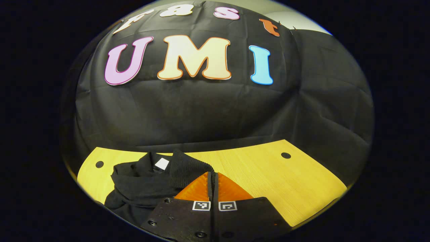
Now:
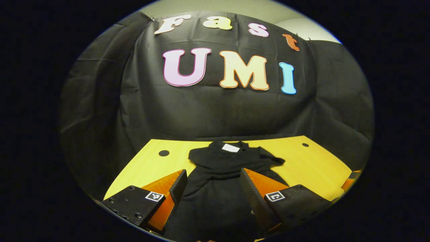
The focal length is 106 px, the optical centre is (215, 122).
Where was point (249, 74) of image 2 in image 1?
[200, 59]
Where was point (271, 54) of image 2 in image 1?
[238, 36]
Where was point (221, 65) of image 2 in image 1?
[163, 53]
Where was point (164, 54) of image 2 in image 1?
[109, 52]
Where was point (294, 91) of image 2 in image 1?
[270, 81]
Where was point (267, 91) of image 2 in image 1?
[228, 80]
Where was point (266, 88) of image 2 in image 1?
[227, 76]
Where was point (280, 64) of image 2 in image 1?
[250, 47]
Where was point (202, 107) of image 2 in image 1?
[137, 108]
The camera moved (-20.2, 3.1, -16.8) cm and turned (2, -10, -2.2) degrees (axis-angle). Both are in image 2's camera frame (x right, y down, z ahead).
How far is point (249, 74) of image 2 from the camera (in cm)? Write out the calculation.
In image 1: (200, 59)
Lens distortion: too large to triangulate
Estimated depth ≈ 59.5 cm
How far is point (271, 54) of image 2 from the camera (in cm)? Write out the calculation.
In image 1: (238, 36)
Lens distortion: too large to triangulate
Estimated depth ≈ 58.5 cm
